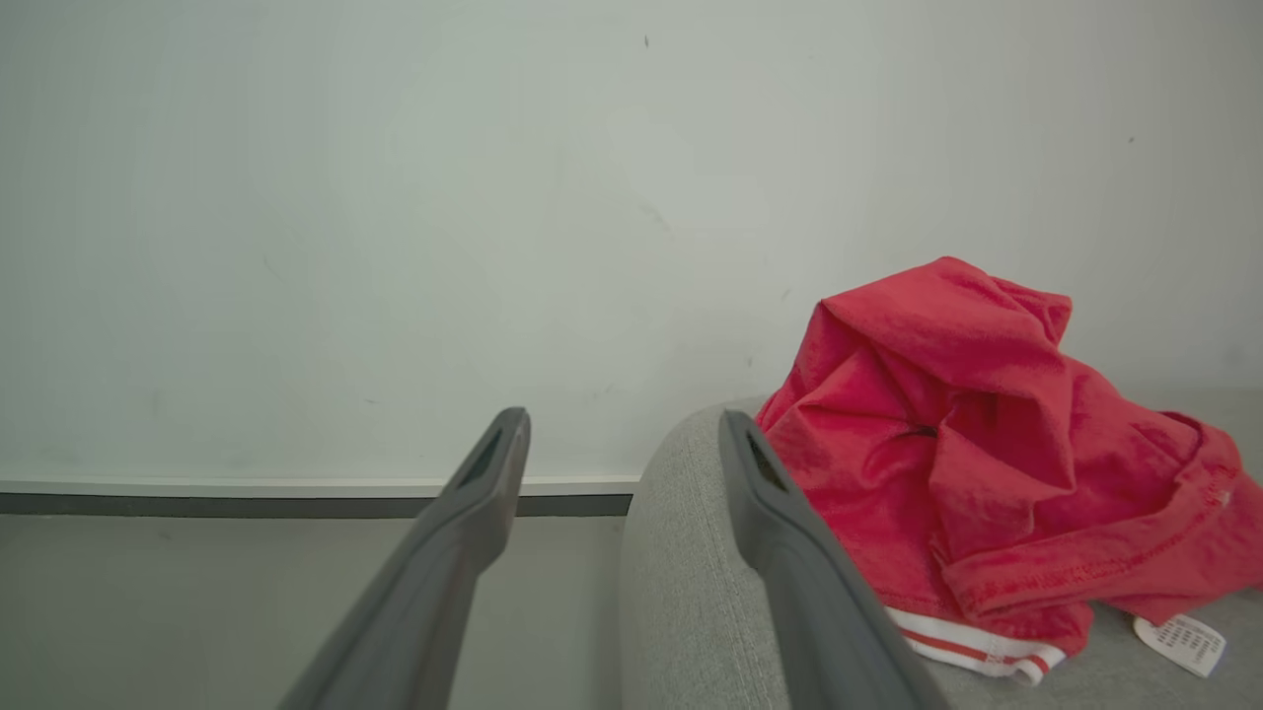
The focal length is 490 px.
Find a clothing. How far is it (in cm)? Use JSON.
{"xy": [1019, 496], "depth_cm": 15.7}
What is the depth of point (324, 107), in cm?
44.8
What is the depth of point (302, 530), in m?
0.666
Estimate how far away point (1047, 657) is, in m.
0.159
